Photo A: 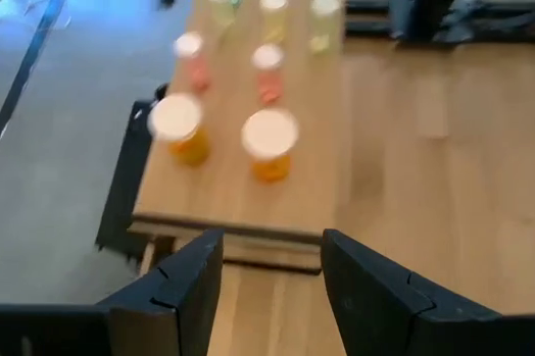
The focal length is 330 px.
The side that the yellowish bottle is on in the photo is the left.
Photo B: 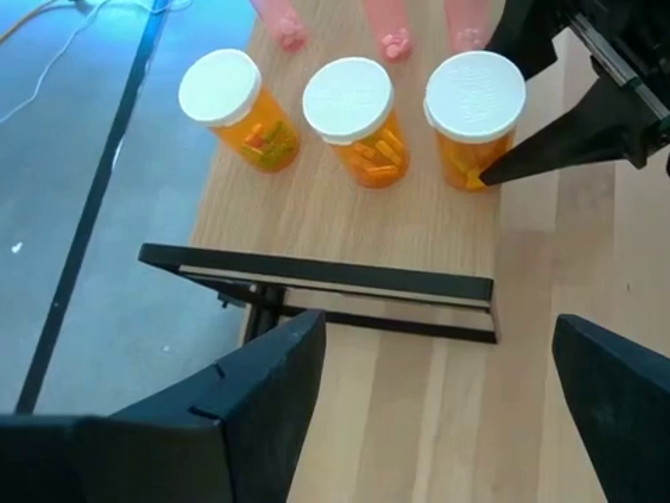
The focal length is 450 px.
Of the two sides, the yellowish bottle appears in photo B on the left.
